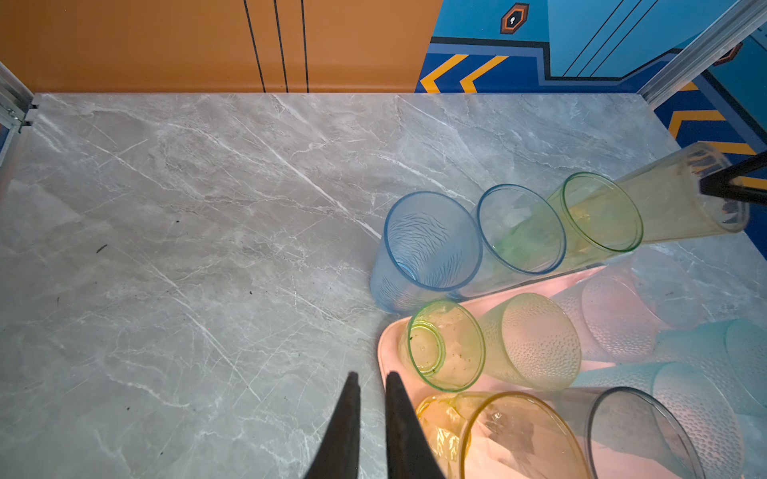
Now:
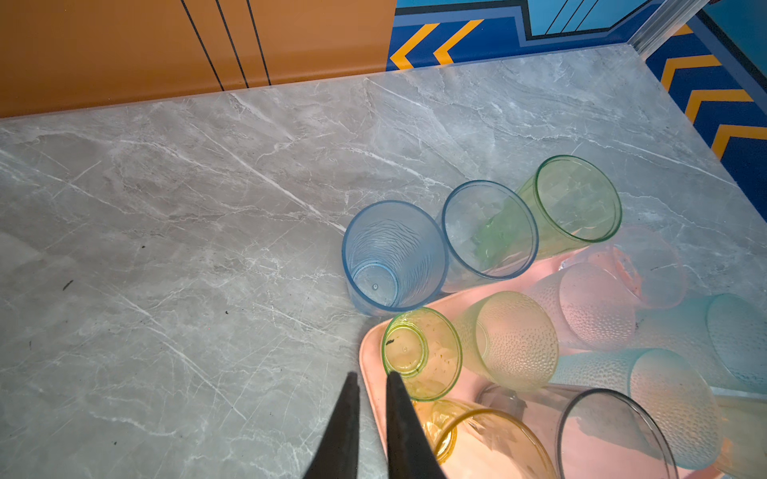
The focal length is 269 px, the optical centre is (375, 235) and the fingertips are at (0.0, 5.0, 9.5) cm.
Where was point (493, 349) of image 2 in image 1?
[519, 345]
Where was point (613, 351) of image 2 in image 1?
[633, 363]
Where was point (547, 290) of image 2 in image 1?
[568, 299]
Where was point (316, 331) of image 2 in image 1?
[336, 321]
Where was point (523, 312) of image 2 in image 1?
[548, 314]
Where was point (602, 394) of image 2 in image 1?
[627, 394]
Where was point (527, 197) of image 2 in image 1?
[555, 205]
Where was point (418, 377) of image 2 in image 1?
[435, 375]
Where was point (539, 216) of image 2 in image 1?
[566, 223]
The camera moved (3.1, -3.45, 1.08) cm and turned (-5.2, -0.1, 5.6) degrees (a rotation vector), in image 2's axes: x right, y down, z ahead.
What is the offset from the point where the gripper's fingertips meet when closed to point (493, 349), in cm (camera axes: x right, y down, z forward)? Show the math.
Same point in image 1: (519, 345)
Lens distortion: small
With the camera's turn undone = (519, 345) rotated by (5.2, 0.1, -5.6) degrees = (524, 304)
Shift in y = 304 - 349 = -45 px
Pixels from centre = 304 - 235 = 69 px
Depth = (focal length * move down - pixels from centre * move ahead) / shift = (269 * (-3.45) - 69 * 1.08) / (-45) = (-928.05 - 74.52) / (-45) = -1002.57 / (-45) = 22.3 cm
Right of the camera: about 9.8 cm
Down from the camera: about 8.8 cm
Offset = (right, down, depth) - fingertips = (9.8, 8.8, 22.3) - (0.0, 5.0, 9.5) = (9.8, 3.8, 12.8) cm
Is that point where the fingertips would close? no
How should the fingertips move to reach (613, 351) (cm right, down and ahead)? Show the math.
Same point in image 1: (633, 363)
Lens distortion: small
With the camera's turn undone = (633, 363) rotated by (5.2, 0.1, -5.6) degrees = (635, 310)
Shift in y = 310 - 351 = -41 px
Pixels from centre = 310 - 235 = 75 px
Depth = (focal length * move down - pixels from centre * move ahead) / shift = (269 * (-3.45) - 75 * 1.08) / (-41) = (-928.05 - 81) / (-41) = -1009.05 / (-41) = 24.6 cm
Right of the camera: about 21.8 cm
Down from the camera: about 10.0 cm
Offset = (right, down, depth) - fingertips = (21.8, 10.0, 24.6) - (0.0, 5.0, 9.5) = (21.8, 5.0, 15.1) cm
Is that point where the fingertips would close? no
